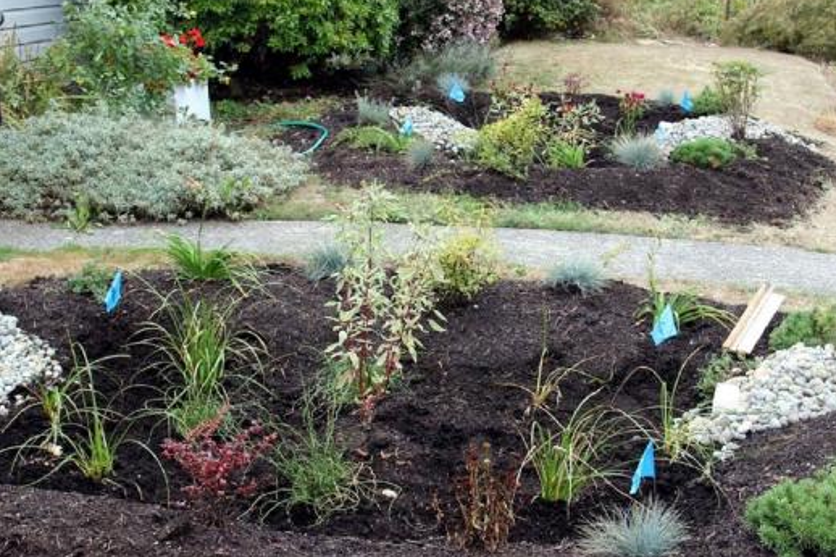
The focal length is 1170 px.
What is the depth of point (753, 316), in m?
4.645
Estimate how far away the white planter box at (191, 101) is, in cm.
807.0
